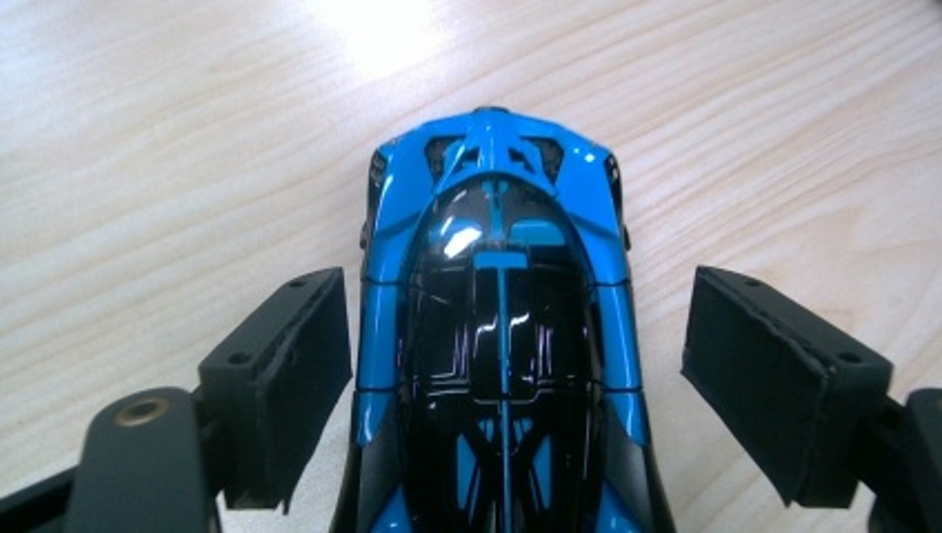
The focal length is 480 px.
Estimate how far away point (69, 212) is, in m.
0.148
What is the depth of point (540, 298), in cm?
8.8
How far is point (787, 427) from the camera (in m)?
0.070
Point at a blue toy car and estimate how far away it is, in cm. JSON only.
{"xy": [500, 436], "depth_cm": 7.8}
